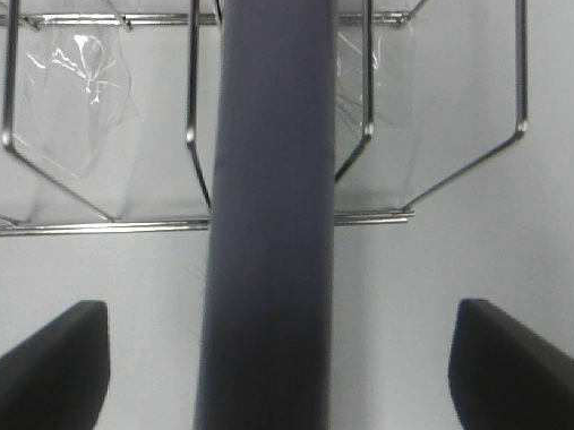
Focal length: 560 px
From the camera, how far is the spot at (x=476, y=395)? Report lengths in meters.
0.11m.

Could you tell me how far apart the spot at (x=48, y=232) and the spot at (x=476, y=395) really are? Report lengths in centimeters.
17cm.

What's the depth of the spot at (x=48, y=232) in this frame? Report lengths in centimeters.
22cm.

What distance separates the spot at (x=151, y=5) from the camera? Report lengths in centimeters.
22cm.

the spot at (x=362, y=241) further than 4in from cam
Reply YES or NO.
YES.

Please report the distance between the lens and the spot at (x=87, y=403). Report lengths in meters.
0.11m.

